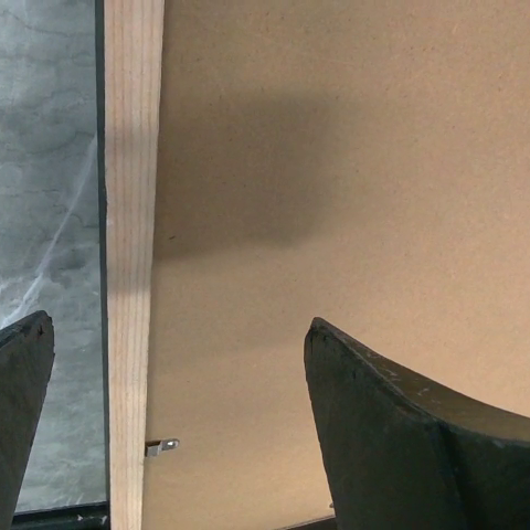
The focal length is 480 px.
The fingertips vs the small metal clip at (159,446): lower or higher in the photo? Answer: higher
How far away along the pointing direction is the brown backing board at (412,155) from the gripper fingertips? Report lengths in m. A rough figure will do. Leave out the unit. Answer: 0.06
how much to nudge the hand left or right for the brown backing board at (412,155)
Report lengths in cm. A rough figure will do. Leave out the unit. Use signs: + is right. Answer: 8
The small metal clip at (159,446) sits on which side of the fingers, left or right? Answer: left
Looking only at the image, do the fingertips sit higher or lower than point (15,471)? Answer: higher
